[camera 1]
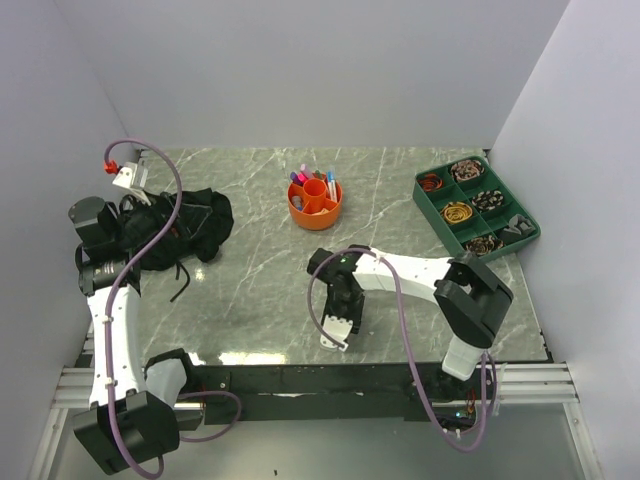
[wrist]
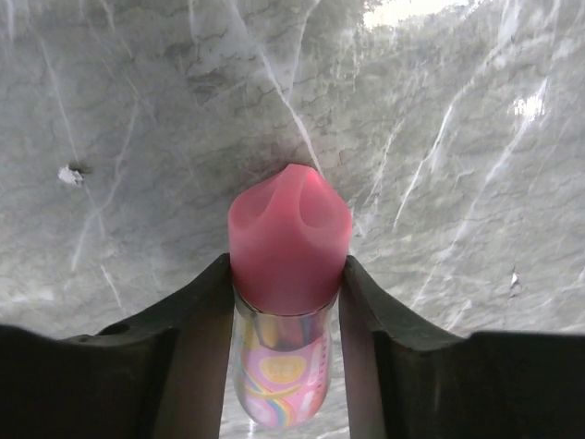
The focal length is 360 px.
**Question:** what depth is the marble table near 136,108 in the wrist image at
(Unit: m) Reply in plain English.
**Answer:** Estimated at 0.12 m.

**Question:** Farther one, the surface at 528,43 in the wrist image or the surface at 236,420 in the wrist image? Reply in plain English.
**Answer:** I'd go with the surface at 236,420 in the wrist image.

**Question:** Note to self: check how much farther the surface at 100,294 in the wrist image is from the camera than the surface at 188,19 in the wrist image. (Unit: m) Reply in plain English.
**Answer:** Roughly 0.08 m farther from the camera.

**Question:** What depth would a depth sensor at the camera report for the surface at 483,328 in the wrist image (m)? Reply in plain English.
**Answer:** I'd say 0.21 m.

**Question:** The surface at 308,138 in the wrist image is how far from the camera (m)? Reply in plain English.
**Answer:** About 0.13 m from the camera.

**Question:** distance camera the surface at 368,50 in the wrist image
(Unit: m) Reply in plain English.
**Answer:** Around 0.11 m.

